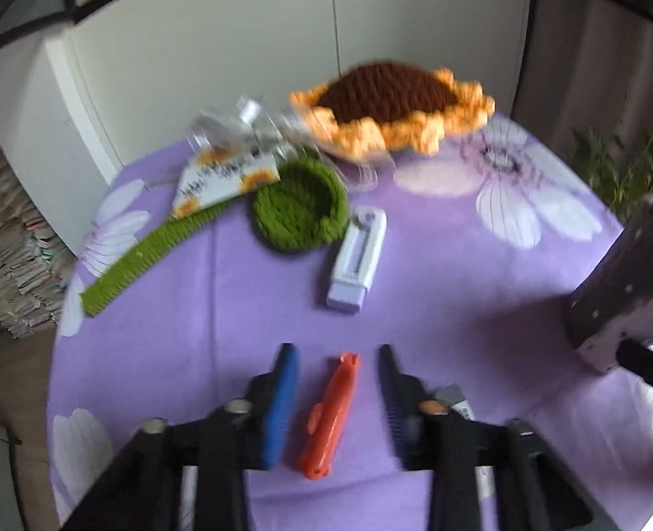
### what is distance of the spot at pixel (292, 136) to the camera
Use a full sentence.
Measured from the camera, the spot at pixel (292, 136) is 196 millimeters away.

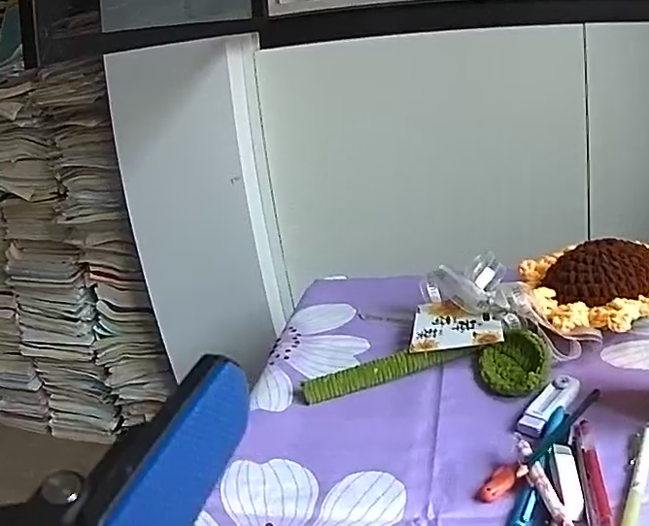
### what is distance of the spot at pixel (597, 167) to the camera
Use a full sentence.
Measured from the camera, the spot at pixel (597, 167) is 868 millimeters away.

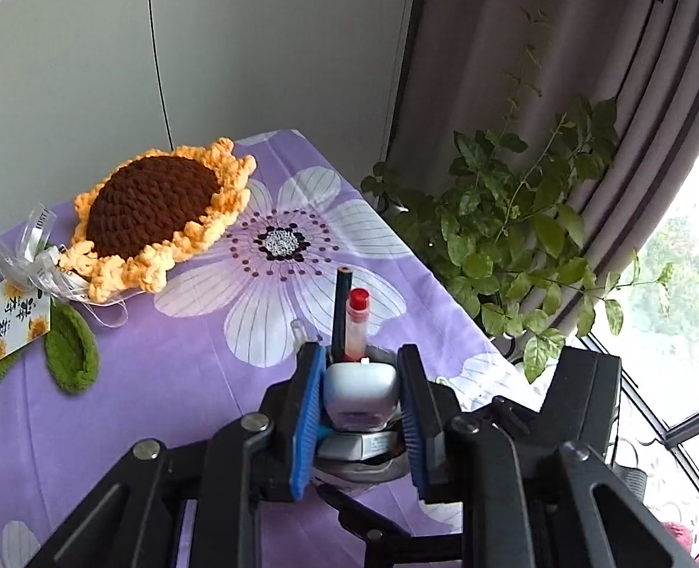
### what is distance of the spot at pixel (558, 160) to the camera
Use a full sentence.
Measured from the camera, the spot at pixel (558, 160) is 515 millimeters away.

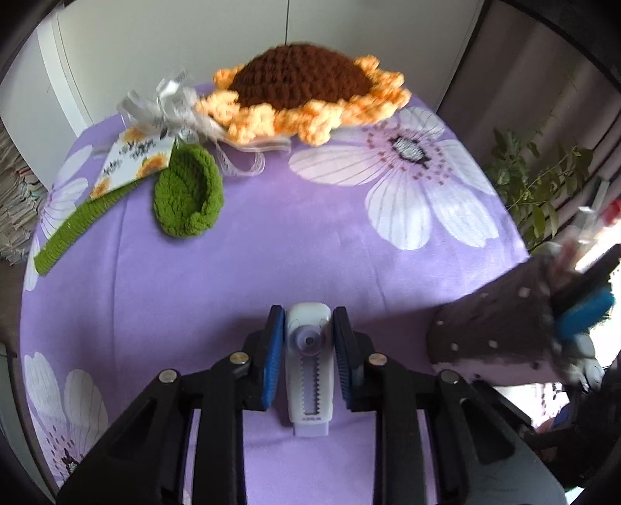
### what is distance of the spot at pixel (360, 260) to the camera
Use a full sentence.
Measured from the camera, the spot at pixel (360, 260) is 167 millimeters away.

